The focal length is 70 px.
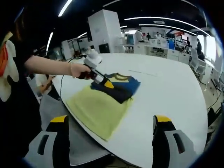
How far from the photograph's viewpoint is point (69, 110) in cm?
37.4

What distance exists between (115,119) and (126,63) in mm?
654

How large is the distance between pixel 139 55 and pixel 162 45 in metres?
1.56

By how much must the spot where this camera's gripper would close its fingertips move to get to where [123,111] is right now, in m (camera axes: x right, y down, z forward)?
(0.047, 0.069, 0.194)

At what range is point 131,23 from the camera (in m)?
4.46

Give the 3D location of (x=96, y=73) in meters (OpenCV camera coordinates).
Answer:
(-0.063, -0.047, 0.318)

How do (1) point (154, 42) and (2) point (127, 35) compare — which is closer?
(1) point (154, 42)

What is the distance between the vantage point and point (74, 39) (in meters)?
4.85

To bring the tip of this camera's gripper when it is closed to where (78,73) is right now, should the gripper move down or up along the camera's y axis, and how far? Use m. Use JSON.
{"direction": "up", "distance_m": 0.103}

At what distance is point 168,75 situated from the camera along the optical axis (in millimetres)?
476

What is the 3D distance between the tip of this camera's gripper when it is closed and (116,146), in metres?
0.18

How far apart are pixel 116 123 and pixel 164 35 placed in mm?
6915

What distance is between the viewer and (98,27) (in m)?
2.47

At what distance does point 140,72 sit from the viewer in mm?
588

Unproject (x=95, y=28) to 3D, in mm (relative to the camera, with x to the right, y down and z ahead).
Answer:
(-699, -2501, 2608)

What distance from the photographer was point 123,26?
4.84m

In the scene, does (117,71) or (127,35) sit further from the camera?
(127,35)

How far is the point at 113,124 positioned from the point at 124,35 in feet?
20.88

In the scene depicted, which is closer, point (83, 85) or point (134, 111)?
point (134, 111)

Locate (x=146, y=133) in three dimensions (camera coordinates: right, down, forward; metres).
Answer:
(0.137, 0.186, 0.210)

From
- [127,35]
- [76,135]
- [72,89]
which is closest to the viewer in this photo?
[76,135]

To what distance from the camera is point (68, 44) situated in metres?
4.84

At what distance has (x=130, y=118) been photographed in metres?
0.28

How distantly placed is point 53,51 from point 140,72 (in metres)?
6.34

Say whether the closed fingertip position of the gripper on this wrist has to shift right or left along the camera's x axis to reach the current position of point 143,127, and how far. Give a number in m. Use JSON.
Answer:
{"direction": "right", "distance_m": 0.119}

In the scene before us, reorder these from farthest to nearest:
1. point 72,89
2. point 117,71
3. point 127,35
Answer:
point 127,35 → point 117,71 → point 72,89

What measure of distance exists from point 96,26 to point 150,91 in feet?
11.28
